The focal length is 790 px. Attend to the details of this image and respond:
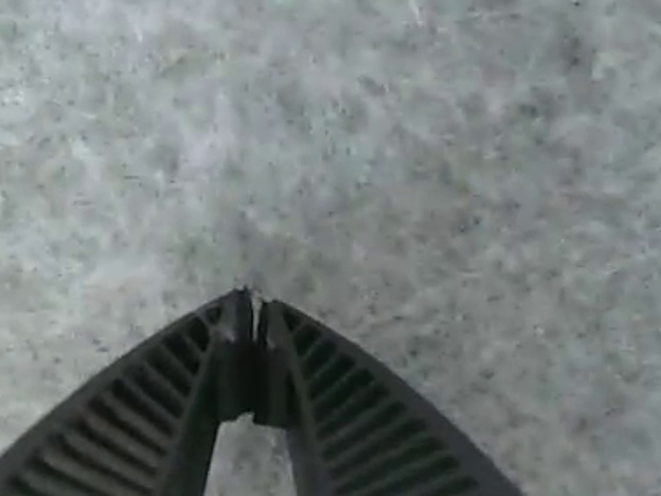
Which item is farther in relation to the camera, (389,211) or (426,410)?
(389,211)

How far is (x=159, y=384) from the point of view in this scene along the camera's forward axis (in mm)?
106

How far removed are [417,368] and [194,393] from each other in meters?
0.04

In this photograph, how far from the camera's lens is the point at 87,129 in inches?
5.14

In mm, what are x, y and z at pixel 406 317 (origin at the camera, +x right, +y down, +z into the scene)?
(13, 11, 131)

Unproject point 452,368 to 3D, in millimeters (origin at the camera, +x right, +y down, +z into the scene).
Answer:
(20, 20, 131)

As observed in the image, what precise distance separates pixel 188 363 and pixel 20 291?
3.7 centimetres

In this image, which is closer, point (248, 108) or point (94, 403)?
point (94, 403)

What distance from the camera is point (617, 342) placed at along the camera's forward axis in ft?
0.43

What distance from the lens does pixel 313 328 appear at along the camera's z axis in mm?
116

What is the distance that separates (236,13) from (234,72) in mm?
10

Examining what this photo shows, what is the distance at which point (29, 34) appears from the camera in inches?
5.14

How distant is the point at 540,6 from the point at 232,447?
88 millimetres

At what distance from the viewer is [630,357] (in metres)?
0.13

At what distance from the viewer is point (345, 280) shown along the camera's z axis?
0.13 meters

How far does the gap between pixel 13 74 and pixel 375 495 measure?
90 millimetres

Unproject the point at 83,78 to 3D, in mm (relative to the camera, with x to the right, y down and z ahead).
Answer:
(-41, -28, 130)

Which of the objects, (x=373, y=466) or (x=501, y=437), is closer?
(x=373, y=466)

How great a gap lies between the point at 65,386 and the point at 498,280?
0.07 metres

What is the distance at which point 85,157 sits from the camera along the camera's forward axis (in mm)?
130

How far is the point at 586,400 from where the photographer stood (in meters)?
0.13
